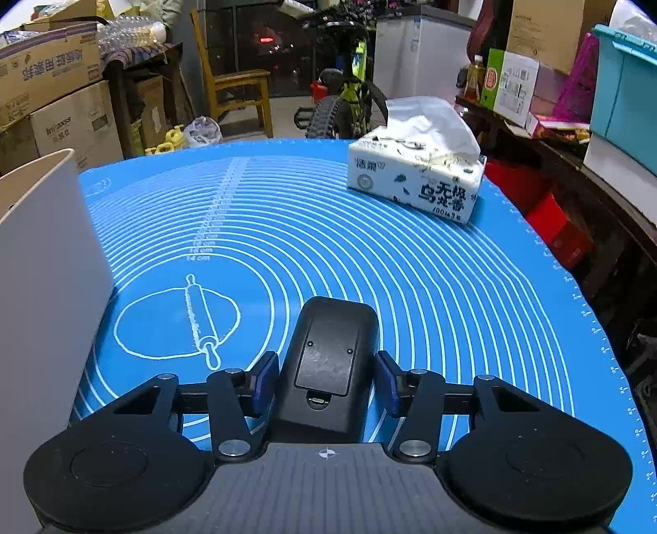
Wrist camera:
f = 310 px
From where this photo was taken, how far away is the surface at (320, 150)? Roughly is fine.
=> 406 millimetres
Say the depth of the surface at (437, 119). Roughly is fine.
=> 281 millimetres
Which is nearer in depth, the surface at (83, 291) or the surface at (424, 145)?
=> the surface at (83, 291)
the depth at the surface at (509, 333)? Roughly is fine.
=> 191 millimetres
What's the distance from my viewpoint to the surface at (97, 319)? Roughly is fine.
=> 170 millimetres
Given 490 millimetres, is the surface at (408, 268) nearer the camera than that?
=> yes
